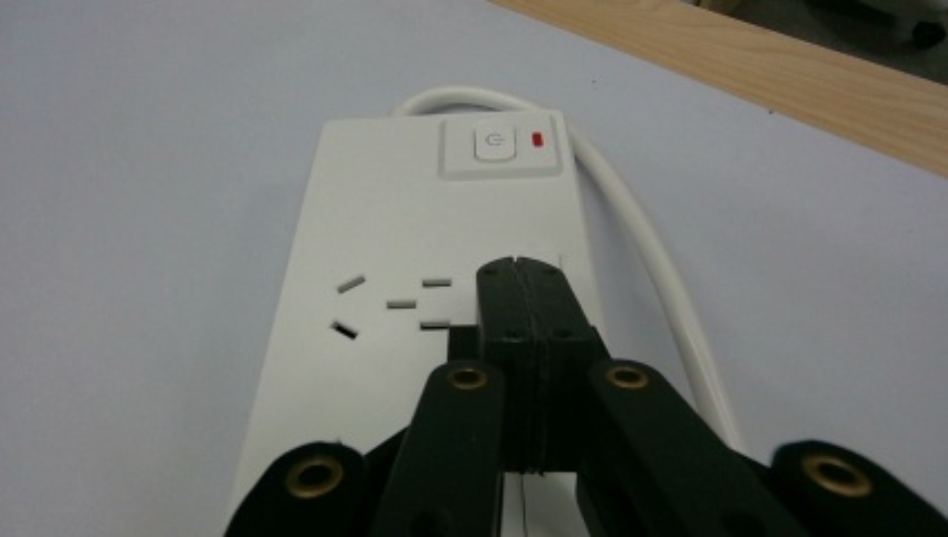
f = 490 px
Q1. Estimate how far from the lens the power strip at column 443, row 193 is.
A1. 15 cm

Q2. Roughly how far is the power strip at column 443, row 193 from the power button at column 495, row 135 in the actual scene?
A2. 3 cm

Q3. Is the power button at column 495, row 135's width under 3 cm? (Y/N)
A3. Y

